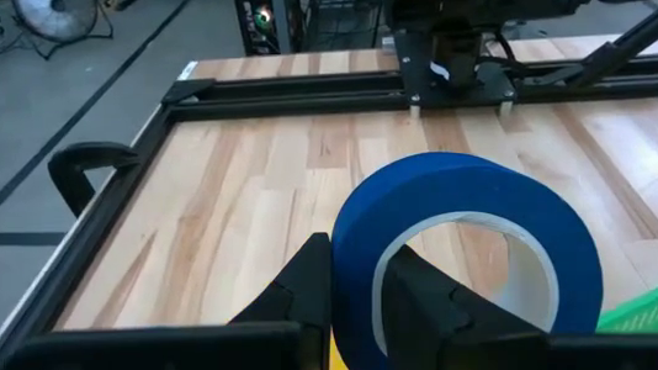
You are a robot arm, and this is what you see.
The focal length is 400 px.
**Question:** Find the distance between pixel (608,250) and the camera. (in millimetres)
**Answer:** Measured from the camera, pixel (608,250) is 317 millimetres away.

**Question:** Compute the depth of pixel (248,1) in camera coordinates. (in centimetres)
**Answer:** The estimated depth of pixel (248,1) from the camera is 210 centimetres.

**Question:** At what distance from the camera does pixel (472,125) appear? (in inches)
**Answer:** The distance between the lens and pixel (472,125) is 18 inches.

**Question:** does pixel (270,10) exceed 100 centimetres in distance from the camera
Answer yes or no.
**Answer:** Yes.

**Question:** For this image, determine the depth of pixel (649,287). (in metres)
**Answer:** The z-distance from the camera to pixel (649,287) is 0.29 metres.

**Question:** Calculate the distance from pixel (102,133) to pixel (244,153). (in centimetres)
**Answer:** The segment joining pixel (102,133) and pixel (244,153) has a length of 201 centimetres.

